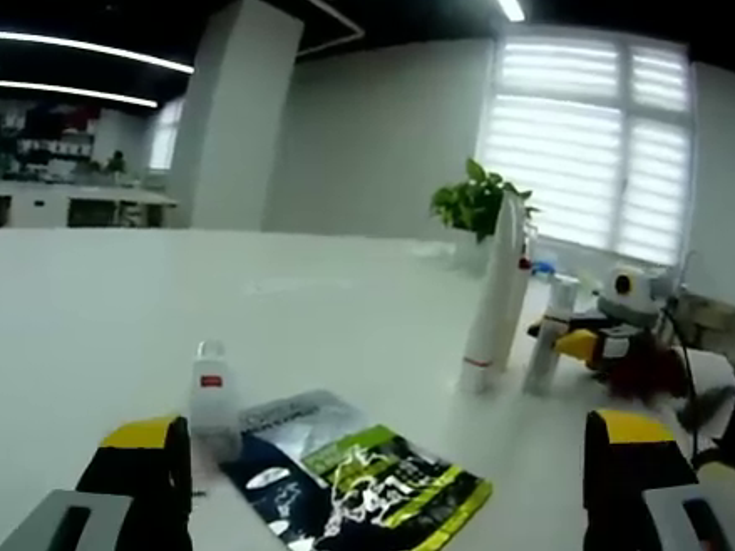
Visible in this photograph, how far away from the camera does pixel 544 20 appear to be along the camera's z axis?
2182mm

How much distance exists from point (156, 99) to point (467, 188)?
5831mm

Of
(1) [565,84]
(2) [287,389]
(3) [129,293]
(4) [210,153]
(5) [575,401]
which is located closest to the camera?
(2) [287,389]

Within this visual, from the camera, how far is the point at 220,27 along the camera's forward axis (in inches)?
100.34

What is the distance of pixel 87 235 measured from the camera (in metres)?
0.641

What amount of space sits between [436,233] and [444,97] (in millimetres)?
1234

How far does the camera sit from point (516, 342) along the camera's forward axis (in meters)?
0.491

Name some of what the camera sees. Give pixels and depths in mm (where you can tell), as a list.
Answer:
- potted plant (474,203): 1150 mm
- small clear-capped bottle (211,394)
- white table (64,337)
- tall white tube (491,297): 307 mm

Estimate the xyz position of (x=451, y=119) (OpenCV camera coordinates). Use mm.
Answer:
(721, -1345, 2809)

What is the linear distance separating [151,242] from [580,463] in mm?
875

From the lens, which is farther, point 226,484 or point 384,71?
point 384,71

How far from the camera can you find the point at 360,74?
3370mm

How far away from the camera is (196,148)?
8.736ft

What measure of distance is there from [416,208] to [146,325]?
9.461ft

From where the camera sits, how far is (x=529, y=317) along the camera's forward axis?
654 millimetres

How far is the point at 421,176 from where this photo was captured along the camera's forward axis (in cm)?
301.7

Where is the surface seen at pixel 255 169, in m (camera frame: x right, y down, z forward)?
(-1.044, -0.962, 3.068)

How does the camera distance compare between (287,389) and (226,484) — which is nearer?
(226,484)
